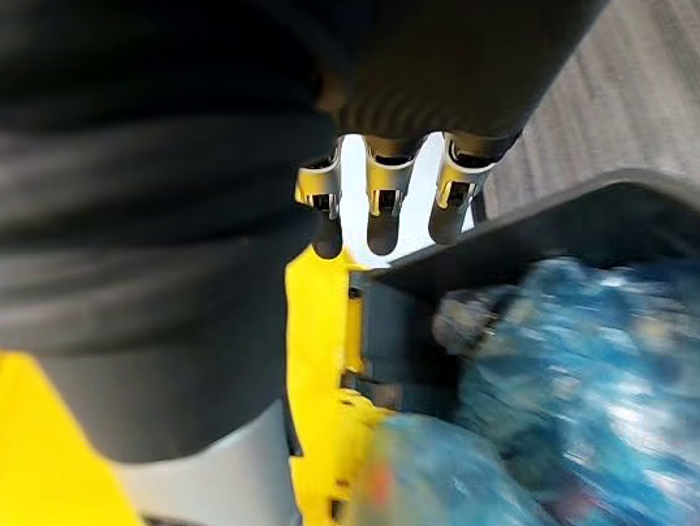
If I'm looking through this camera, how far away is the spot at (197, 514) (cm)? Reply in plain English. The spot at (197, 514) is at a depth of 6.1cm.
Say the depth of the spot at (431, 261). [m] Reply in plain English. The spot at (431, 261) appears at a camera distance of 0.343m.
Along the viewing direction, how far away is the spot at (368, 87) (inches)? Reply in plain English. From the lens, the spot at (368, 87) is about 2.7in away.
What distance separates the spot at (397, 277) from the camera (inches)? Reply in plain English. Relative to the camera, the spot at (397, 277) sits at a depth of 15.2in.
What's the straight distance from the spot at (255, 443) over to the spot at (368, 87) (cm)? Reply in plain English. The direct distance between the spot at (255, 443) and the spot at (368, 87) works out to 6.3cm.
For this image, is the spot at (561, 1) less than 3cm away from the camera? No
